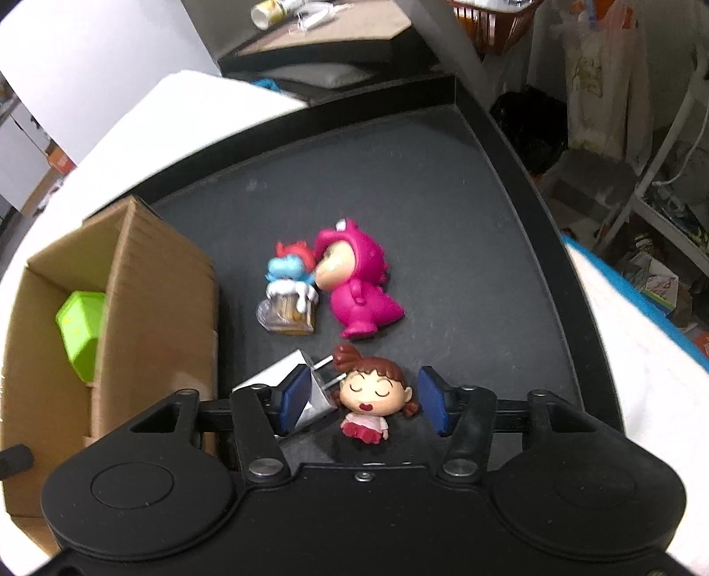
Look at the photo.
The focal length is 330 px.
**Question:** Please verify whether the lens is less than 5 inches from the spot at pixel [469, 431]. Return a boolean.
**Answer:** True

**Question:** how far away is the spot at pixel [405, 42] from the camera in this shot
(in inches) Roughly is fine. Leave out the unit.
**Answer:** 13

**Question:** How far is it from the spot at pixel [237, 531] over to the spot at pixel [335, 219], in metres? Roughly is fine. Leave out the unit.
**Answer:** 0.21

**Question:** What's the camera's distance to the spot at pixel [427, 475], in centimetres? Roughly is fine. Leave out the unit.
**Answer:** 6

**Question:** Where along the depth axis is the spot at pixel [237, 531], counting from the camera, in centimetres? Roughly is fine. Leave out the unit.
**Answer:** 4

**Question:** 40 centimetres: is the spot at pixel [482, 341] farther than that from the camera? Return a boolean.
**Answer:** False

